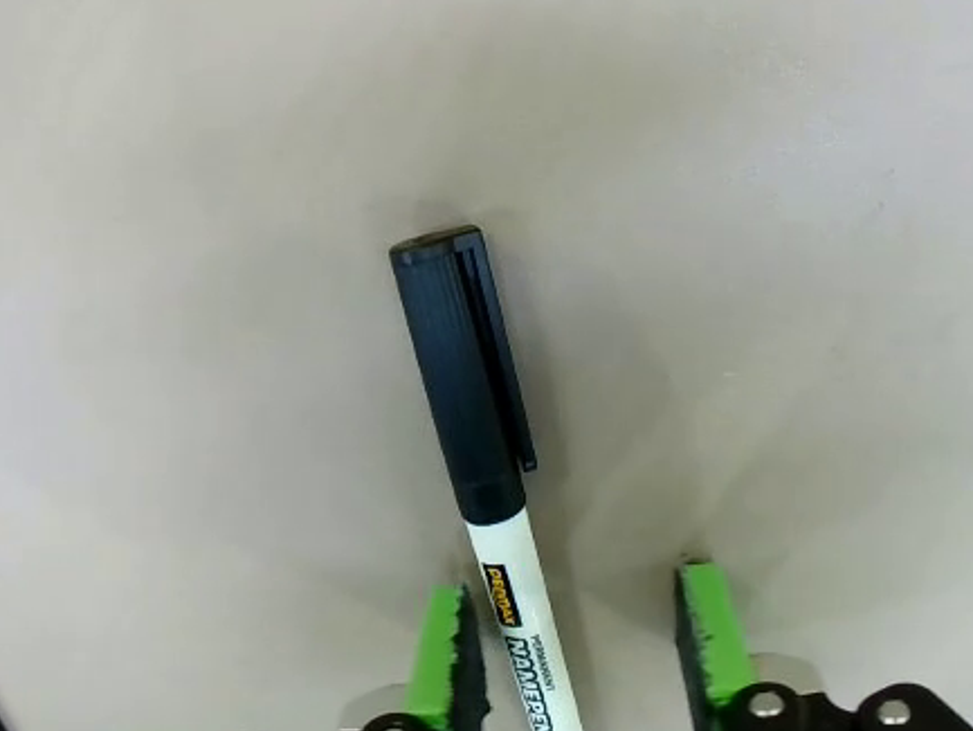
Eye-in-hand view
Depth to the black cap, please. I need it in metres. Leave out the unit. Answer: 0.128
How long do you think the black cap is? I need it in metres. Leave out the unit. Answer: 0.051
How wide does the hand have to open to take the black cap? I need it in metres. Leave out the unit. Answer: 0.015
